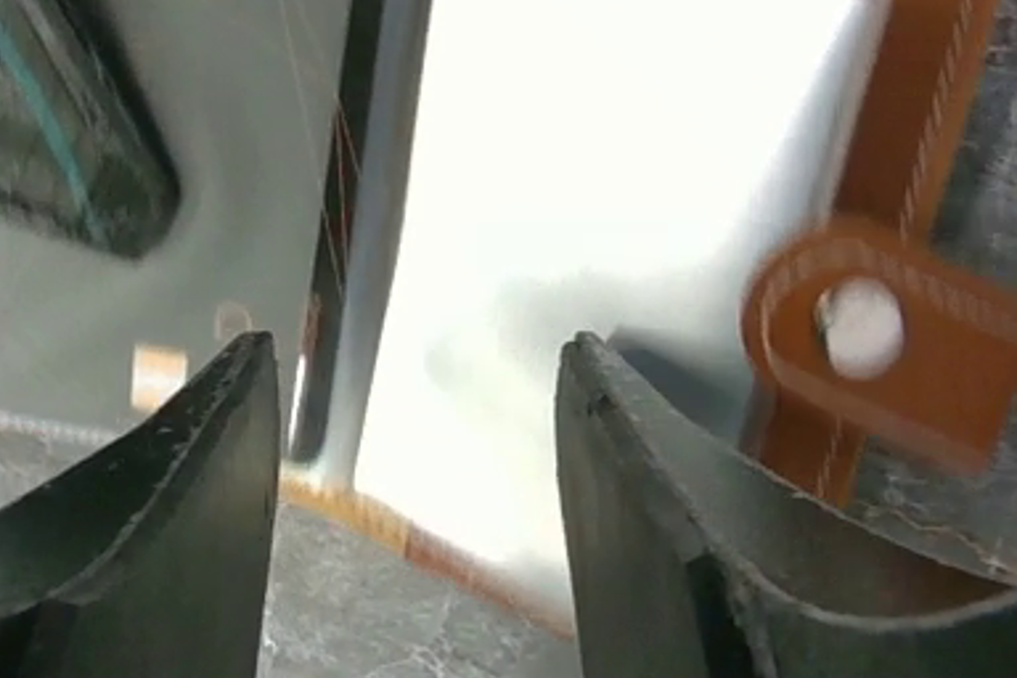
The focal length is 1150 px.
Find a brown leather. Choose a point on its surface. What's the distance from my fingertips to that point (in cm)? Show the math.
Where the fingertips would meet: at (416, 355), depth ≈ 15.0 cm
Brown leather: at (928, 406), depth ≈ 13.0 cm
Ahead = object depth − fingertip depth = 13.0 − 15.0 = -2.0 cm
Right of the fingertips ≈ 5.8 cm
Down from the fingertips ≈ 0.4 cm
Distance = √(ahead² + right² + down²) = √((-2.0)² + 5.8² + 0.4²) = 6.1 cm
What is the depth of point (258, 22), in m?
0.15
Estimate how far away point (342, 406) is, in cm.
17.5
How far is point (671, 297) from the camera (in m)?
0.15
